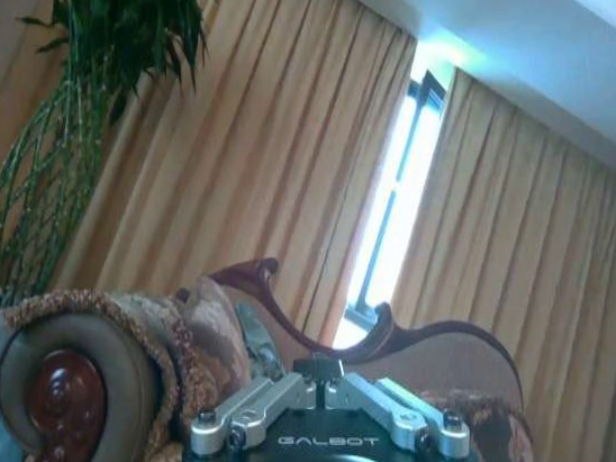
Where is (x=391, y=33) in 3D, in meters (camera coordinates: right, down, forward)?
(0.590, -1.044, 2.627)

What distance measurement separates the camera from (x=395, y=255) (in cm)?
254.0

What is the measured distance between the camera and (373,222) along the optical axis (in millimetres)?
2511

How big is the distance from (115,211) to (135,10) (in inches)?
36.30

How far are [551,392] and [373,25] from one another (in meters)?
2.450

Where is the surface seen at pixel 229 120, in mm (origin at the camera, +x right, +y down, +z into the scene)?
(-500, -529, 2355)

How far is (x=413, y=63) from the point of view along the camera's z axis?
103.84 inches

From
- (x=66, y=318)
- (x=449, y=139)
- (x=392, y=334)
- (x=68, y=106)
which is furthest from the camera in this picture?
(x=449, y=139)

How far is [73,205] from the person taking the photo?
60.96 inches

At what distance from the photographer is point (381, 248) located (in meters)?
2.553

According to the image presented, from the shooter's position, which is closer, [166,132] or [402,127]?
[166,132]

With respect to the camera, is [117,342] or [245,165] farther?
[245,165]

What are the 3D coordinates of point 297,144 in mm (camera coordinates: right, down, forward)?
(-69, -422, 2403)

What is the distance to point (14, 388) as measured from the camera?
26.87 inches

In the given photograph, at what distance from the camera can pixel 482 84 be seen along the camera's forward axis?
9.012ft

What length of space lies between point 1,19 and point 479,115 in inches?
119.92

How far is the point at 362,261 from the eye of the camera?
2.514 metres

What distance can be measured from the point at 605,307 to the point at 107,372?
3501 millimetres

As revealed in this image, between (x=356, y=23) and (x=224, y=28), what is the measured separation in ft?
2.999

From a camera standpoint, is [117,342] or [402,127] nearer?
[117,342]

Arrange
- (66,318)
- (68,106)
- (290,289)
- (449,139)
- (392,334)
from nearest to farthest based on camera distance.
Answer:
1. (66,318)
2. (68,106)
3. (392,334)
4. (290,289)
5. (449,139)

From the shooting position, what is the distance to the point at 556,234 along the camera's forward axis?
9.103 ft

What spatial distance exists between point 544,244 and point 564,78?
2.932 feet
